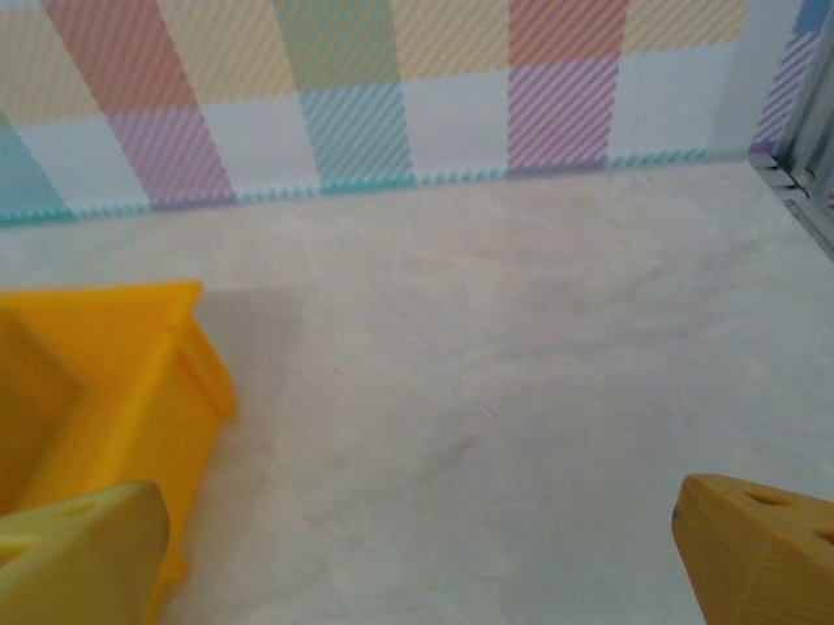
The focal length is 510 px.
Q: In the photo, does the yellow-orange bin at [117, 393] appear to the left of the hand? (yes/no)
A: Yes
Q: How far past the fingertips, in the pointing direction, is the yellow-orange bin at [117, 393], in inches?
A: About 7.6 in along the axis.
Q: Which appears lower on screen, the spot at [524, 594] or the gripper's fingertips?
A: The spot at [524, 594] is lower in the image.
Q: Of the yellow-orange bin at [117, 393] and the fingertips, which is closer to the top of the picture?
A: The yellow-orange bin at [117, 393] is closer to the top edge than the fingertips.
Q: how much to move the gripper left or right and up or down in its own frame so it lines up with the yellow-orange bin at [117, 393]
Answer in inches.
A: It's 7.3 in to the left and 4.4 in down in the gripper's frame.
